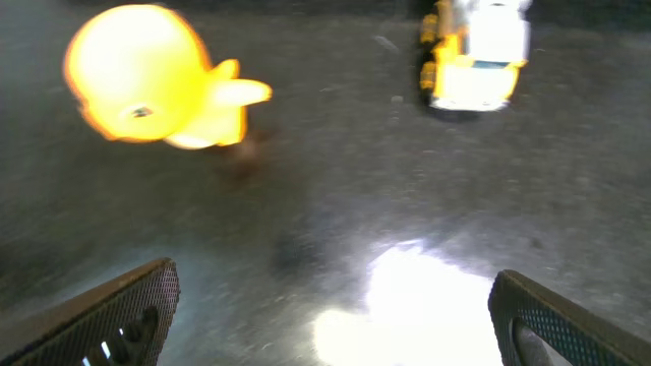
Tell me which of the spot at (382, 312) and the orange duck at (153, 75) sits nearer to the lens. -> the orange duck at (153, 75)
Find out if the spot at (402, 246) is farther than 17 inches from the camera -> no
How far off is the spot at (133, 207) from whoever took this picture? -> 11.0 inches
